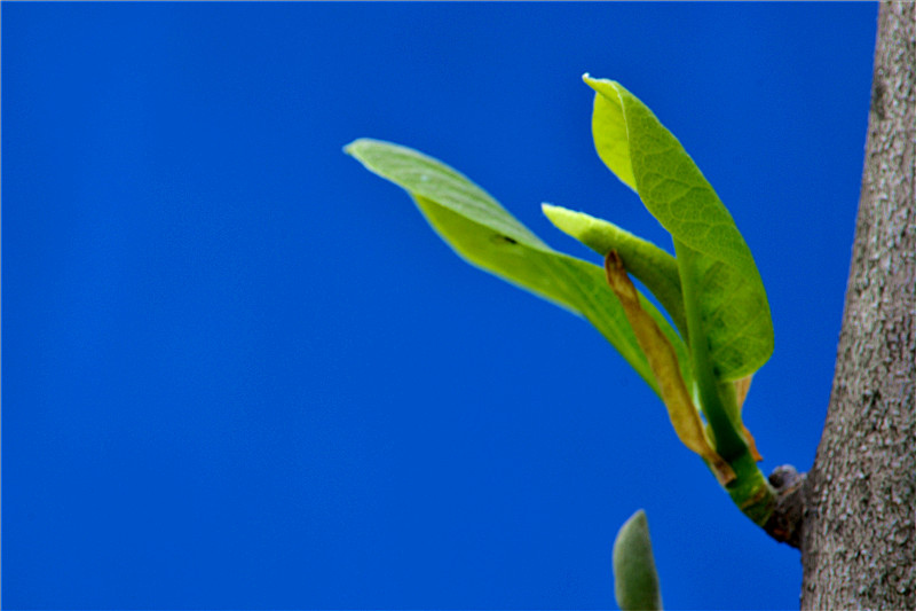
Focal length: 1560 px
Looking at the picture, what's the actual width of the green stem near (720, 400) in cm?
I'd put it at 0.4 cm.
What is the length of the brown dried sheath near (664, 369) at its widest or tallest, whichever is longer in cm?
I'd guess 3.2 cm.
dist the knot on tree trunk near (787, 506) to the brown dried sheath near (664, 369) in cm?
Close to 2.3 cm.
